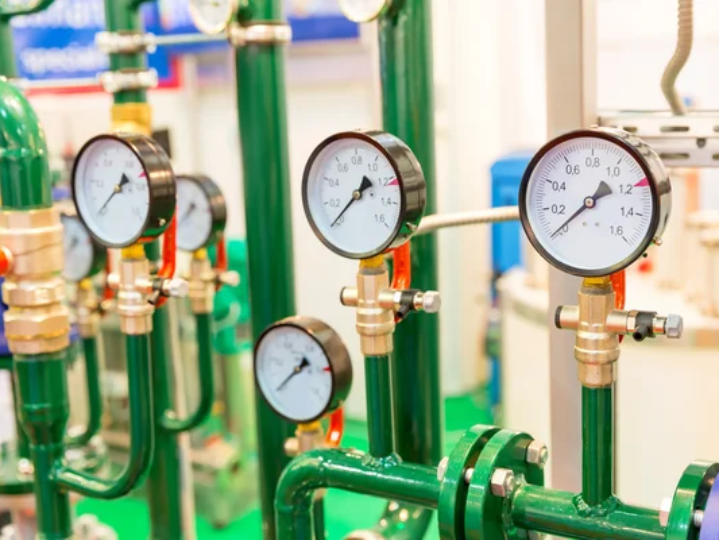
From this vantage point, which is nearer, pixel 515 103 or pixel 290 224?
pixel 290 224

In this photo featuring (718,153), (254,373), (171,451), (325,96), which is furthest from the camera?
(325,96)

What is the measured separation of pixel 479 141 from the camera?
356 cm

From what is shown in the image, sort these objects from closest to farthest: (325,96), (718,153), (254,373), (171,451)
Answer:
1. (718,153)
2. (254,373)
3. (171,451)
4. (325,96)

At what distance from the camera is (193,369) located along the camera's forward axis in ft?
8.96

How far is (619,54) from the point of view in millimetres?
3076

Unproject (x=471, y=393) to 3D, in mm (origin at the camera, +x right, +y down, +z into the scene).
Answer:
(448, 494, 3758)

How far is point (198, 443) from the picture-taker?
103 inches

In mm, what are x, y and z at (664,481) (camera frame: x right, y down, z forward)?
(611, 423, 1875)

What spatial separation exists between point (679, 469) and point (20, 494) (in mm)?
1231

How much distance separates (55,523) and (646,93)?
235 cm

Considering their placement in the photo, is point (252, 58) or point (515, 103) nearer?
point (252, 58)

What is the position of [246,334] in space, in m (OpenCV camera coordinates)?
(-0.36, 0.20, 2.99)

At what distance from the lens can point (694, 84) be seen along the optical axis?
2939 mm

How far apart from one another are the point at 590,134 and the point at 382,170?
0.24 metres

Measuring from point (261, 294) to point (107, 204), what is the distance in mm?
255

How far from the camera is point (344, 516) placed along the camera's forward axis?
2.67 m

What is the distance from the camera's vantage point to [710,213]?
2.00m

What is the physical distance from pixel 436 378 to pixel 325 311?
6.95ft

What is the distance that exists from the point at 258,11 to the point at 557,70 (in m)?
0.45

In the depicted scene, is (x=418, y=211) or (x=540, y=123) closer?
(x=418, y=211)

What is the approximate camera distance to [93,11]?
121 inches

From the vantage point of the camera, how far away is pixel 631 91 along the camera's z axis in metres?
3.06
